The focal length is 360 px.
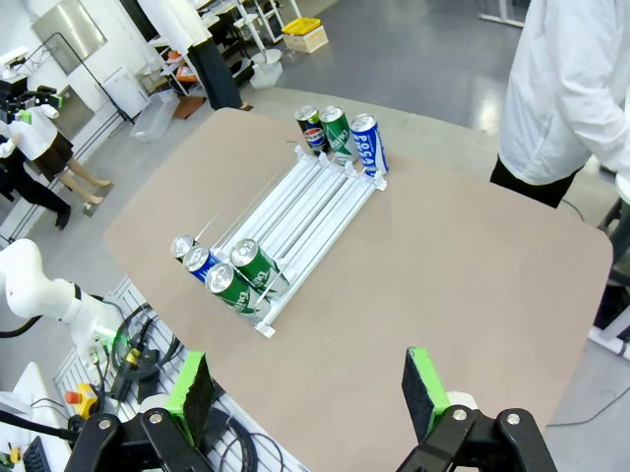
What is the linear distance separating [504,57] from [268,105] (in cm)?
190.2

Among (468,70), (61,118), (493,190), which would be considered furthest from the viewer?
(61,118)

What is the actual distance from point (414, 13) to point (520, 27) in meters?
1.076

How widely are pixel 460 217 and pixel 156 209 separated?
0.792m

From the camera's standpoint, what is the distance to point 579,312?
1.473ft

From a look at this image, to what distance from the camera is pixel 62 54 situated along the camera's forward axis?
9.546ft

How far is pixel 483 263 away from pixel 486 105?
6.048 ft

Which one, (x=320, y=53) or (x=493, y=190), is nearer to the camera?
(x=493, y=190)

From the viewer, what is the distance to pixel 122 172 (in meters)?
3.033

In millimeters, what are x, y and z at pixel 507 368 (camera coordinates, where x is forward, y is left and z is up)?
(452, -282, -184)

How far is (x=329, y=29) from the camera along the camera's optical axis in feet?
10.547

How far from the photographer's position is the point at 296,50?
3125mm

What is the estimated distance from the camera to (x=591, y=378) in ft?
3.468

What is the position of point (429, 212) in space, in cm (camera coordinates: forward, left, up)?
(64.0, -21.2, 5.6)

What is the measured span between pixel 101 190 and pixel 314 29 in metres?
2.532

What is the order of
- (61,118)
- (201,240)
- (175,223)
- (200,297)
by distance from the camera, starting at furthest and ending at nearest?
(61,118) → (175,223) → (201,240) → (200,297)

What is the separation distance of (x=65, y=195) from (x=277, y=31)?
9.935 feet

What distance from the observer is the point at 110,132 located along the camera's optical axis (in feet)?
12.326

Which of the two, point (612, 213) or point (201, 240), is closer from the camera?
point (201, 240)

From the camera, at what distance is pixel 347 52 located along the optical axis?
2822 mm

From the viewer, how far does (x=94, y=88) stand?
11.139ft

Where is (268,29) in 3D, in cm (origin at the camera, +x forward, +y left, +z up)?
(311.9, 47.2, 214.7)

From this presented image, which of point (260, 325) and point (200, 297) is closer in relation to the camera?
point (260, 325)
